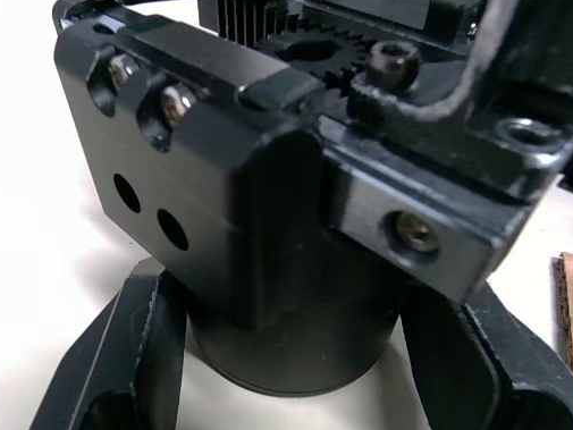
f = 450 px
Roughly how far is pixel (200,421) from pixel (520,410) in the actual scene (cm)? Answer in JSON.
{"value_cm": 5.6}
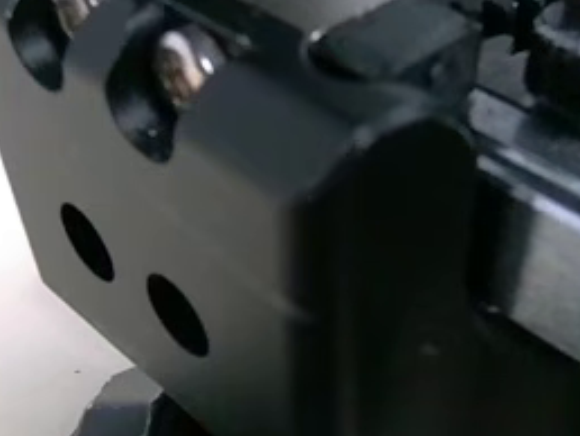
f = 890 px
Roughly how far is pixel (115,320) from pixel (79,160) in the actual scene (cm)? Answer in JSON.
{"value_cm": 1.2}
